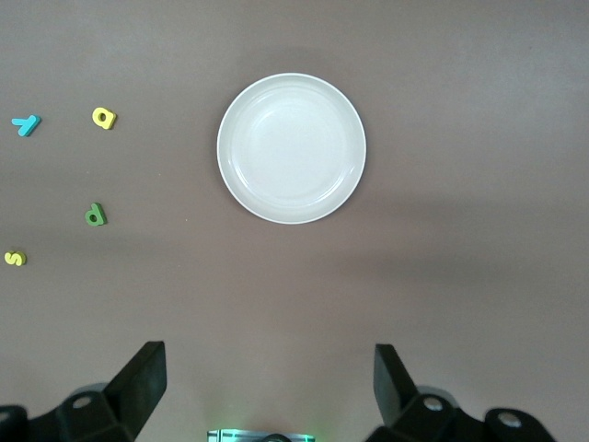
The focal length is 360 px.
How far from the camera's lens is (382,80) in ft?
1.545

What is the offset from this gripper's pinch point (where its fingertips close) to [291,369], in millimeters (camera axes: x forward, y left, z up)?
(445, -1, -193)

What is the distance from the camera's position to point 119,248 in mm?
537

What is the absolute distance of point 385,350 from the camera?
0.454 ft

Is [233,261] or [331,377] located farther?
[331,377]

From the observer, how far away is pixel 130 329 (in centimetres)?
58.0

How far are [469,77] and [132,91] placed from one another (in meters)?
0.450

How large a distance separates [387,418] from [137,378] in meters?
0.090

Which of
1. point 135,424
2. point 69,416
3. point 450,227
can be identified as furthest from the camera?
point 450,227

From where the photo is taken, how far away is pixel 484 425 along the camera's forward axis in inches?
3.91

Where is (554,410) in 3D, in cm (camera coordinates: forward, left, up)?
(64.0, -46.7, -34.0)

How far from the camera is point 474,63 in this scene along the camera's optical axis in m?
0.467

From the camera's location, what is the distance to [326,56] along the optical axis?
462mm

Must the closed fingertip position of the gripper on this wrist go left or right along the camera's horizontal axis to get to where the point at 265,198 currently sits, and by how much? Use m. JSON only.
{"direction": "left", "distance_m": 0.034}

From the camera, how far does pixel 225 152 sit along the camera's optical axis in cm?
47.8

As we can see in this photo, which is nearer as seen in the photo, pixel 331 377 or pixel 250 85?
pixel 250 85

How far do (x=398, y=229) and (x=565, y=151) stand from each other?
25.9 centimetres

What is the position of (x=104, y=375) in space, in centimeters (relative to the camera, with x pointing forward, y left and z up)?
(60.7, 33.1, -26.3)

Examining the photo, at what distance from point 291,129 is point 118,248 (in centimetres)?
31.5

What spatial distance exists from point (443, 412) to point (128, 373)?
102mm

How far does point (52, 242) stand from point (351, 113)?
0.476 m

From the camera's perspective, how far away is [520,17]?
1.485 feet

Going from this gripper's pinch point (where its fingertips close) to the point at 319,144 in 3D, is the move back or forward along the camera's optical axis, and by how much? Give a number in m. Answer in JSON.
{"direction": "forward", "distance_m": 0.325}

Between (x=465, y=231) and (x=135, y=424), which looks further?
(x=465, y=231)

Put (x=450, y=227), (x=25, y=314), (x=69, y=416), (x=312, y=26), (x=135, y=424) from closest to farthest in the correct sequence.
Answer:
(x=69, y=416), (x=135, y=424), (x=312, y=26), (x=450, y=227), (x=25, y=314)

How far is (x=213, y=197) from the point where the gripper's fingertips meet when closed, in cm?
38.1

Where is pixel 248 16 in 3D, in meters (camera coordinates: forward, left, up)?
(0.446, 0.062, 0.260)
